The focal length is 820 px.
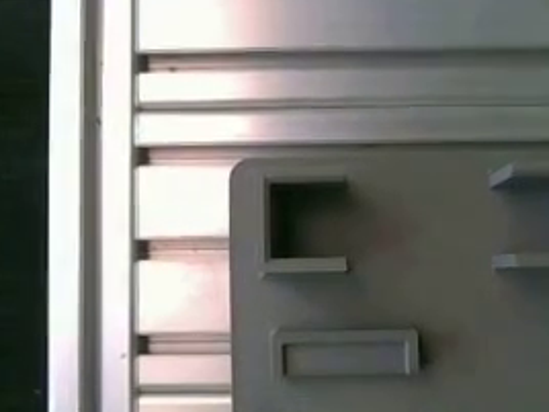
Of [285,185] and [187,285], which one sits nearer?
[285,185]

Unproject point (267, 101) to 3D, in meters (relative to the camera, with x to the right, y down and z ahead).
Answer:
(-0.003, -0.045, 0.348)

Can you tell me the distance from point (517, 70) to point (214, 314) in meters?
0.16

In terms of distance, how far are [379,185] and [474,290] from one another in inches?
2.27

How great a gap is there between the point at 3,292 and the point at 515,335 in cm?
100.1

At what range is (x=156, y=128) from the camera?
35.0 cm

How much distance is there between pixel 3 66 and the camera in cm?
122.4

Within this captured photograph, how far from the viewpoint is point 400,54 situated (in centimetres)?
34.5

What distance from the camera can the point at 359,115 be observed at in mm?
344

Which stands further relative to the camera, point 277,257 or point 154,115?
point 154,115

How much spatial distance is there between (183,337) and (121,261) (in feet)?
0.14

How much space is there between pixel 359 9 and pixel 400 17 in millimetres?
18

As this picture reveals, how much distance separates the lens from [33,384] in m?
1.18

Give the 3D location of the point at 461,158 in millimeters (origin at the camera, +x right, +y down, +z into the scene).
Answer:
(78, -19, 334)

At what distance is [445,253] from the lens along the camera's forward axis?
0.33m

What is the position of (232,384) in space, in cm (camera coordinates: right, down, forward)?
(-1.7, 7.3, 33.3)

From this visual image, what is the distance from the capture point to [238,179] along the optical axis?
34.1cm

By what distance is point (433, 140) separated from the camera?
0.34 m

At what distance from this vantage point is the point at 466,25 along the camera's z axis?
13.52 inches

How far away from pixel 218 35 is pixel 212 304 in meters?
0.11
